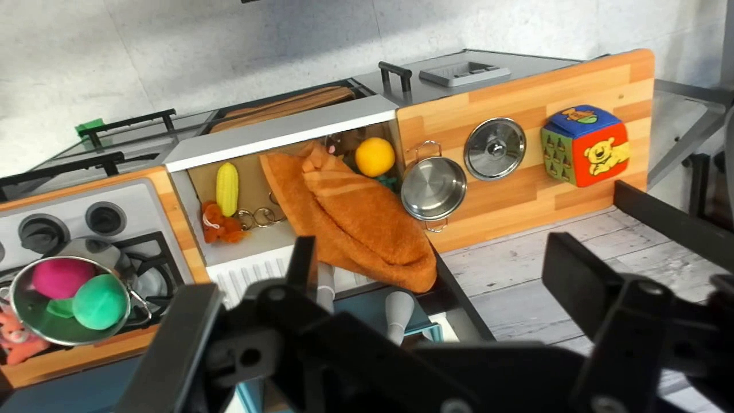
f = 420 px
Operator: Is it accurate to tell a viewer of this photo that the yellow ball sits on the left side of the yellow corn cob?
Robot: no
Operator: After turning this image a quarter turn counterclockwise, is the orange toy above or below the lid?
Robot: below
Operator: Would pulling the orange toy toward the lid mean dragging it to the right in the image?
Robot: yes
